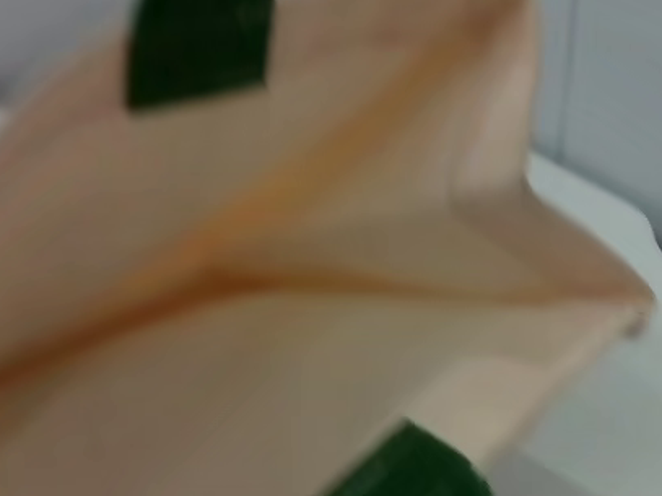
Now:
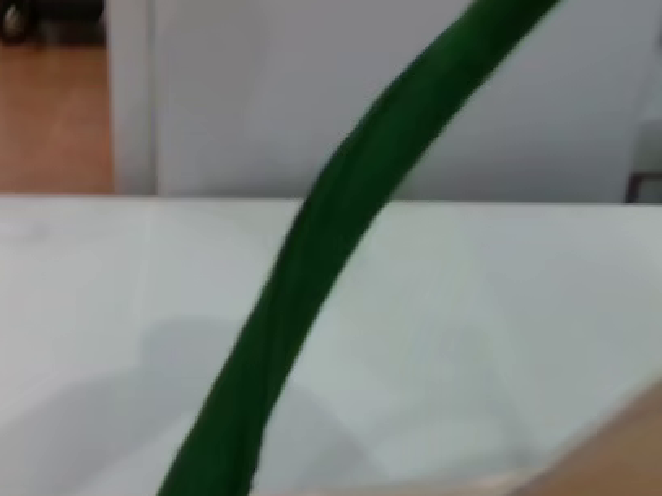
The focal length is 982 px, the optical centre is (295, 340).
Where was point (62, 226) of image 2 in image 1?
out of view
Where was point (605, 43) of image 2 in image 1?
out of view
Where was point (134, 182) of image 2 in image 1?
out of view
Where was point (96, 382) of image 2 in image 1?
out of view
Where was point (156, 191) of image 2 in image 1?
out of view
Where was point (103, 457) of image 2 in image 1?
out of view
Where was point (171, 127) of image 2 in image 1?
out of view
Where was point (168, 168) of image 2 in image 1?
out of view
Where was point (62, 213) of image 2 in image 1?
out of view
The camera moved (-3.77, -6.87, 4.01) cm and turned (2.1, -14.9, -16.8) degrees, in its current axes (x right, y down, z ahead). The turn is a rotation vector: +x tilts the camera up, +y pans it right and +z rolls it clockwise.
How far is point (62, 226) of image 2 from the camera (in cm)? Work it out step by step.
In image 1: out of view, so can't triangulate
Estimated depth: about 64.7 cm
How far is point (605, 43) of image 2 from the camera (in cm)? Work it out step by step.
In image 1: out of view, so can't triangulate
Estimated depth: about 70.8 cm
